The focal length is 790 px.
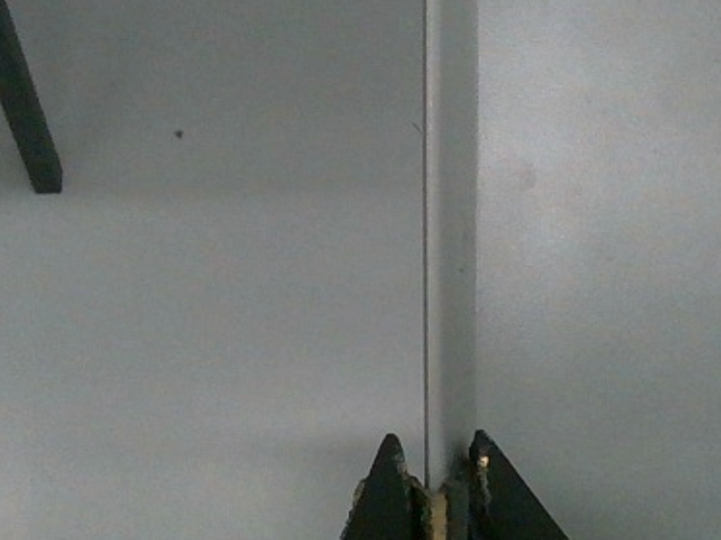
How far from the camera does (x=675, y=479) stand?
0.347 feet

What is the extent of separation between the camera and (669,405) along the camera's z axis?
0.108m

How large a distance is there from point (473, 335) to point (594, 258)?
0.021 meters

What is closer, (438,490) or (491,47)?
(438,490)

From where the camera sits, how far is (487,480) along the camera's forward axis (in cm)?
8.3

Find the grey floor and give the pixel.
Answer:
[70,390]

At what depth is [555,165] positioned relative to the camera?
11.5 cm

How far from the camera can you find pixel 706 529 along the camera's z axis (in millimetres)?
105

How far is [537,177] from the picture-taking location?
11.5 cm

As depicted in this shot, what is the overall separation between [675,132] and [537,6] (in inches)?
1.08

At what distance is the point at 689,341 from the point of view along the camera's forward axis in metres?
0.109

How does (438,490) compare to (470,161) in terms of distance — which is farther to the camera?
(470,161)

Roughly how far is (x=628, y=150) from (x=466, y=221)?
26 millimetres

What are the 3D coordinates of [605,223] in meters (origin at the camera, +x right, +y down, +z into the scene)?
(0.035, -0.007, 0.112)

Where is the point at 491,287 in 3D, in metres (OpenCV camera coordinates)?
(0.019, 0.003, 0.117)

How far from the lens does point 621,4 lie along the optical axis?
0.386 ft
